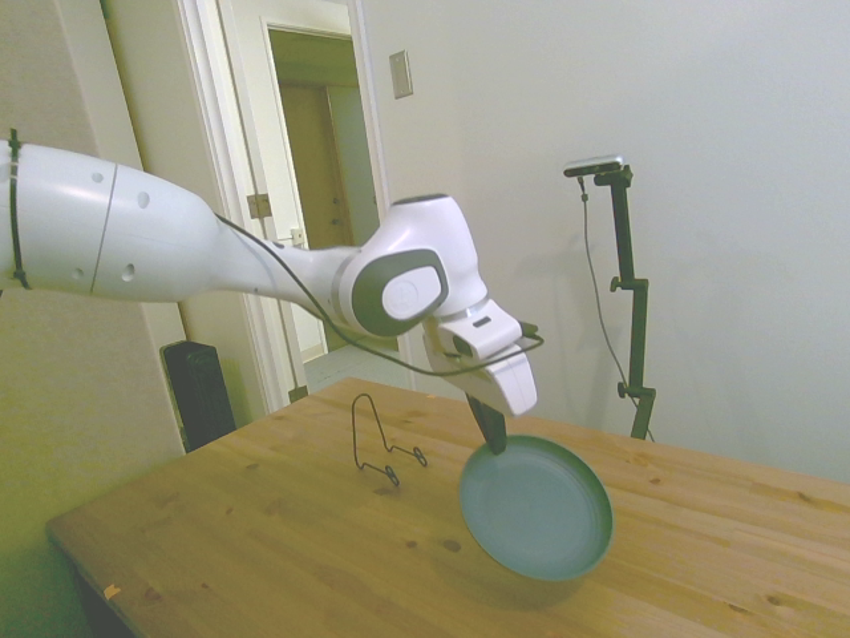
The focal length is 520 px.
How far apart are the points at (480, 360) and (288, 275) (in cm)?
23.4
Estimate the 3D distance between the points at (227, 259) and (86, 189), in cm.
15.4
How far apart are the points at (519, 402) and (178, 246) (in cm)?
36.9
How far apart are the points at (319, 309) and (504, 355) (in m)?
0.22
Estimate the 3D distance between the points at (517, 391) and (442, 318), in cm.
11.5
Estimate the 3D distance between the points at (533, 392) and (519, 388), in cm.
1.9
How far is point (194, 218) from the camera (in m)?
0.42
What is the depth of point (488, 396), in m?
0.61
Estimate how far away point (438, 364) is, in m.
0.71
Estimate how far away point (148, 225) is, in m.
0.39
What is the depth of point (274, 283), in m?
0.58
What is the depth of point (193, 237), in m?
0.42
